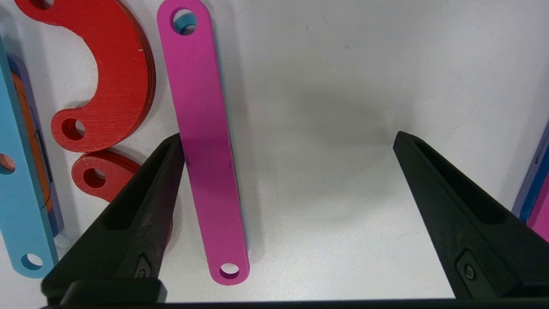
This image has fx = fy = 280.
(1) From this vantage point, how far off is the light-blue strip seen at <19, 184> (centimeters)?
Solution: I'd estimate 12.0 cm.
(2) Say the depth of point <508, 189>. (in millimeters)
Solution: Depth: 136 mm.
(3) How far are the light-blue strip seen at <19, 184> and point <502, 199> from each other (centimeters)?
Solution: About 22.8 cm.
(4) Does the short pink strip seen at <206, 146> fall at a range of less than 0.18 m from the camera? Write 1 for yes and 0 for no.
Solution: 1
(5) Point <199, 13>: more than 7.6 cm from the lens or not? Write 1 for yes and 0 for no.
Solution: 1
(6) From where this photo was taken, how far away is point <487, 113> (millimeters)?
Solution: Approximately 125 mm.
